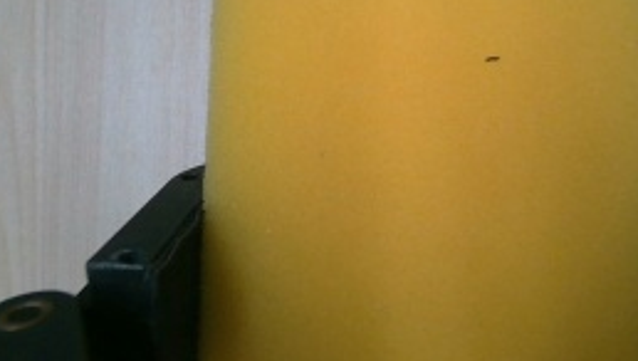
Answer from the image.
distance camera to the yellow sponge seen at (436, 164): 75 millimeters.
pixel (196, 320) observed depth: 79 millimeters.
farther from viewpoint pixel (11, 194) vs pixel (446, 33): Pixel (11, 194).
pixel (505, 117) distance from lens: 74 millimeters.
camera range to pixel (456, 161): 75 millimeters.
pixel (552, 184) depth value: 73 millimeters.
est. distance the yellow sponge seen at (436, 164) to pixel (552, 184): 17 millimeters.
pixel (589, 110) depth value: 73 millimeters.
